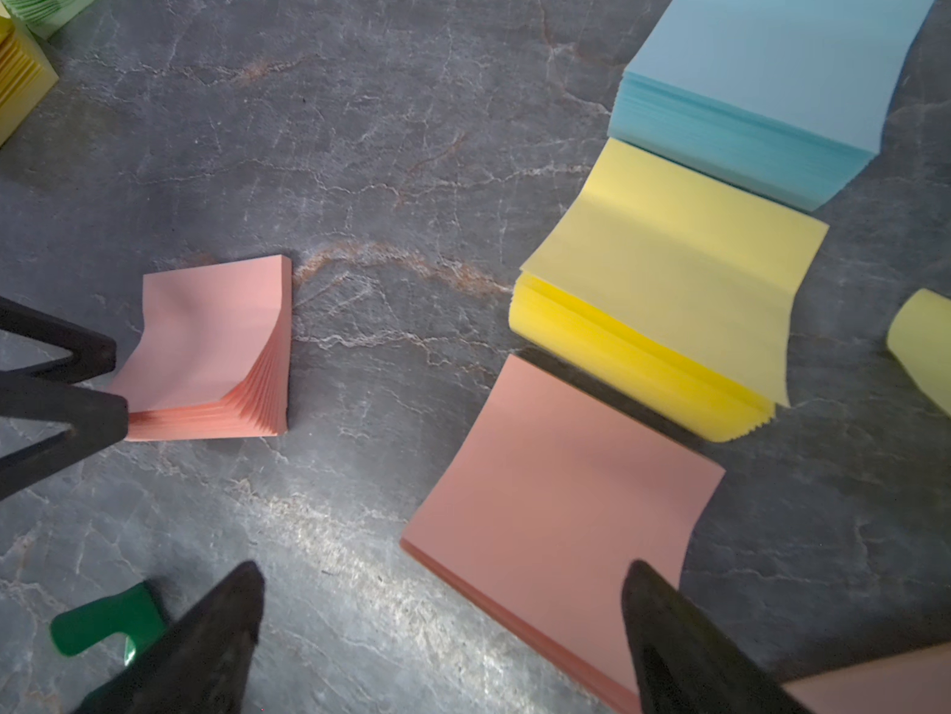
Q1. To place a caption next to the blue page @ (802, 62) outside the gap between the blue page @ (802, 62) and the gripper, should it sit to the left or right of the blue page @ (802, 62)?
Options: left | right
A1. right

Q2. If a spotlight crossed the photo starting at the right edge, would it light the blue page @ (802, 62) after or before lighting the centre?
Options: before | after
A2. before

